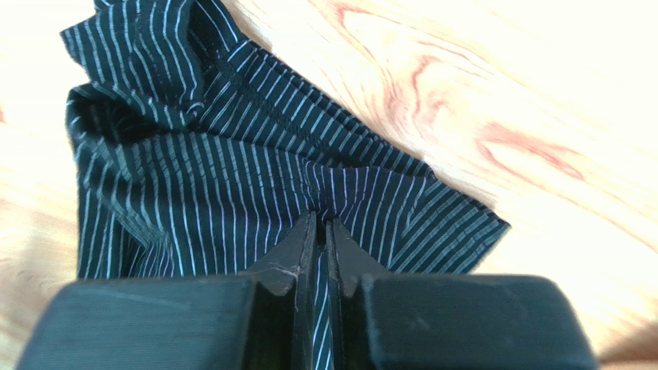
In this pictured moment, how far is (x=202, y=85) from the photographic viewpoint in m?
0.146

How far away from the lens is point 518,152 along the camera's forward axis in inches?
5.80

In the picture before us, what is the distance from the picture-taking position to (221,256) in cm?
16.8

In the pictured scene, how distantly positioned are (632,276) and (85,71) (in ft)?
0.899

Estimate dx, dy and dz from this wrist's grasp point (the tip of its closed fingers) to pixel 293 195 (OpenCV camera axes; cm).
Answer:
(-1.4, -1.2, 0.9)

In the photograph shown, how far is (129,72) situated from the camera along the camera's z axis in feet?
0.479

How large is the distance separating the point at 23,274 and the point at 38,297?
0.054 feet

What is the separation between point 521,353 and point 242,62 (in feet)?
0.472

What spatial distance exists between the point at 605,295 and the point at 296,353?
0.177m

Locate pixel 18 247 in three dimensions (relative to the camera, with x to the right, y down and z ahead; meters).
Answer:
(-0.175, 0.036, 0.187)

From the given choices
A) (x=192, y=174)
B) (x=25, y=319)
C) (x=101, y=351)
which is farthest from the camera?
(x=25, y=319)

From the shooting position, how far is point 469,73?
0.458ft

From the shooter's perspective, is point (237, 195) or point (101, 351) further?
point (237, 195)

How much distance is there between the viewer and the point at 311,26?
0.140m

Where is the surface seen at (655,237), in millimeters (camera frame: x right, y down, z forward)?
(154, 25, 153)

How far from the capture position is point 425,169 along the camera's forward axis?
150mm

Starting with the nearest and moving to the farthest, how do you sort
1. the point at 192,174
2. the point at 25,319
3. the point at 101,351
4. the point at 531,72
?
1. the point at 101,351
2. the point at 531,72
3. the point at 192,174
4. the point at 25,319

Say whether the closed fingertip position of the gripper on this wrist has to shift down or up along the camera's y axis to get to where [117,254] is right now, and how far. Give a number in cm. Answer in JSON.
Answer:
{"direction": "down", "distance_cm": 2.1}

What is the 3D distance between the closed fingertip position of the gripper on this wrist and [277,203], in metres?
0.026

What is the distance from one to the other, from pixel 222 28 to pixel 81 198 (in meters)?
0.114

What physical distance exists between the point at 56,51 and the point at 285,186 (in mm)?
123

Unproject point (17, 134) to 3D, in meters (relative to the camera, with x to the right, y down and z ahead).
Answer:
(-0.156, -0.025, 0.166)

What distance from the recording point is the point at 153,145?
6.12 inches

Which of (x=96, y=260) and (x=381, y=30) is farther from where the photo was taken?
(x=96, y=260)

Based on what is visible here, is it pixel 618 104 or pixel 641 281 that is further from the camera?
pixel 641 281

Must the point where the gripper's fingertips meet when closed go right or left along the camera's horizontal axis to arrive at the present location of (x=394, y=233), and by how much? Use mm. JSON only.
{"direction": "right", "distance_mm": 34}

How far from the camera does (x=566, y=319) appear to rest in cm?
3.2
